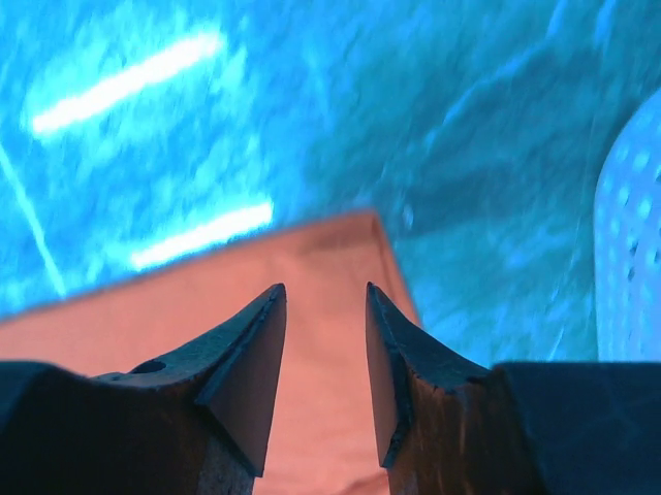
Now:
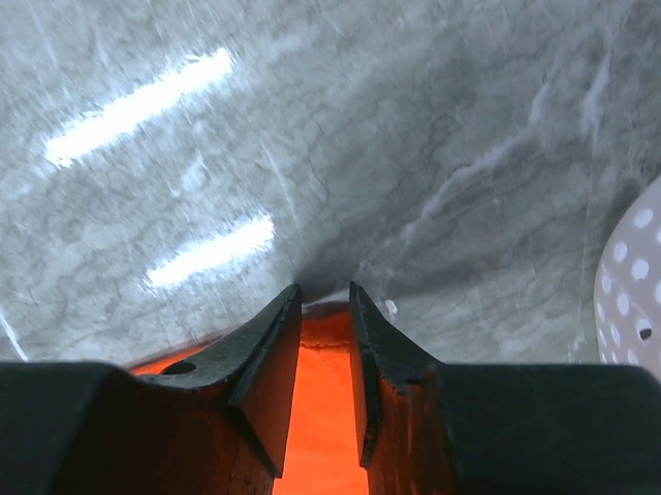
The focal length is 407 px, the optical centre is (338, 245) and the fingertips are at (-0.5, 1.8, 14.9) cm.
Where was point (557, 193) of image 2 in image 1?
[566, 105]
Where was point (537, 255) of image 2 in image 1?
[544, 168]
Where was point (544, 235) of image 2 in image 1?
[552, 149]
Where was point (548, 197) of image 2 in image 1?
[559, 109]
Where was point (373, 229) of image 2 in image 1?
[398, 134]
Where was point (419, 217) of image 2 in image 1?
[441, 124]
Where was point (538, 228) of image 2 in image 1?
[547, 141]
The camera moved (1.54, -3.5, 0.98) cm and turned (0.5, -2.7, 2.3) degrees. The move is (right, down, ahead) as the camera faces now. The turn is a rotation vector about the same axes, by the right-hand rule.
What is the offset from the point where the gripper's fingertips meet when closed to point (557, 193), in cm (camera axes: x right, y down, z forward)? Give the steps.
In image 1: (566, 105)
Lens distortion: small
With the camera's turn undone = (566, 105) rotated by (-0.5, 2.7, -2.3) degrees = (585, 95)
Disparity in y = 95 - 193 = -98 px
Pixels from centre = 95 - 245 = -150 px
Depth = (focal length * move down - pixels from centre * move ahead) / disparity = (407 * (-3.5) - (-150) * 0.98) / (-98) = (-1424.5 - (-147)) / (-98) = -1277.5 / (-98) = 13.0 cm
Right of the camera = (x - centre x) * depth / focal length = (557 - 338) * 13.0 / 407 = 7.0 cm
Down from the camera = (y - centre y) * depth / focal length = (193 - 245) * 13.0 / 407 = -1.7 cm
From the fingertips = (right, down, depth) - fingertips = (7.0, -1.7, 13.0) - (-0.5, 1.8, 14.9) = (7.5, -3.5, -1.9) cm
Is that point where the fingertips would close? no
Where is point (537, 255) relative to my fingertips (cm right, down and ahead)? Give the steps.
In image 1: (544, 168)
Lens distortion: small
With the camera's turn undone = (544, 168) rotated by (-0.5, 2.7, -2.3) degrees = (565, 161)
Disparity in y = 161 - 255 = -94 px
Pixels from centre = 161 - 245 = -84 px
Depth = (focal length * move down - pixels from centre * move ahead) / disparity = (407 * (-3.5) - (-84) * 0.98) / (-94) = (-1424.5 - (-82.32)) / (-94) = -1342.18 / (-94) = 14.3 cm
Right of the camera = (x - centre x) * depth / focal length = (537 - 338) * 14.3 / 407 = 7.0 cm
Down from the camera = (y - centre y) * depth / focal length = (255 - 245) * 14.3 / 407 = 0.4 cm
From the fingertips = (right, down, depth) - fingertips = (7.0, 0.4, 14.3) - (-0.5, 1.8, 14.9) = (7.5, -1.4, -0.6) cm
Is that point where the fingertips would close? no
